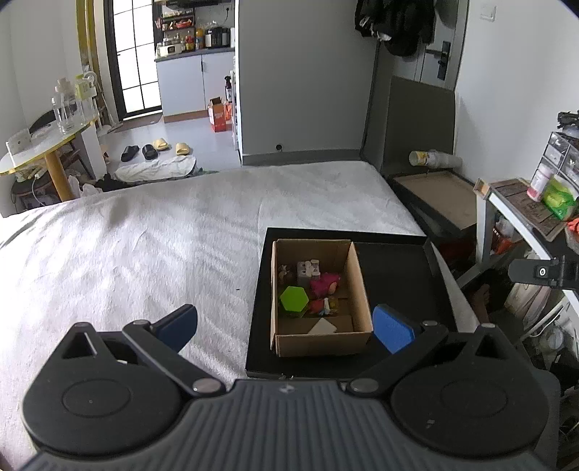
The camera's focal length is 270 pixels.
### What's the camera's distance to the surface at (x=216, y=242)?
Options: 32.6 cm | 17.2 cm | 61.8 cm | 9.1 cm
61.8 cm

### What's the camera's distance to the surface at (x=516, y=207)?
Options: 86.5 cm | 39.9 cm | 18.5 cm
39.9 cm

### What's the camera's distance to the surface at (x=321, y=224)?
Options: 140.7 cm | 67.5 cm | 293.2 cm | 32.4 cm
67.5 cm

